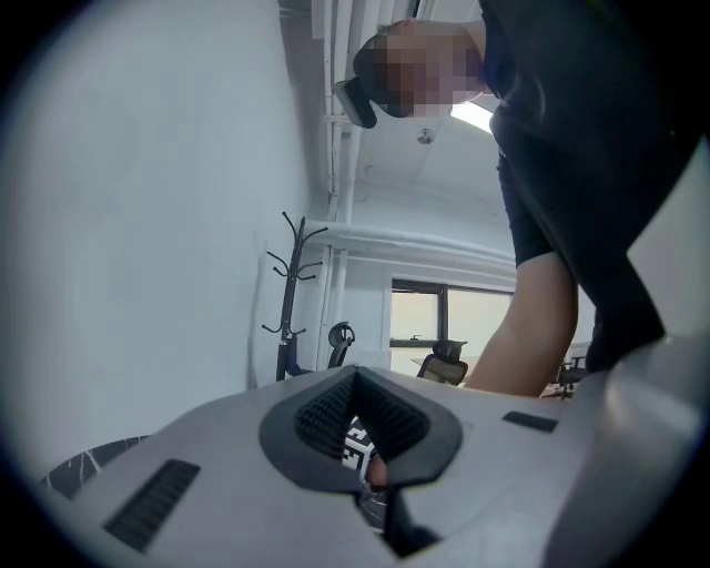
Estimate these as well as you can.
### How far off is point (x=402, y=301) from whoever took this picture? [meters] Digits only.
2.34

### distance camera point (x=335, y=296)
[meters] Digits only.
1.87

### So how far away from us is point (x=359, y=189) in this picture? [meters] Digits only.
2.17

### what is the distance from camera to point (x=434, y=275) minus the distance to point (x=317, y=168)
[meters] Digits only.
0.41

### What depth would a depth sensor at the camera report for point (x=322, y=292)? [meters] Digits only.
1.80

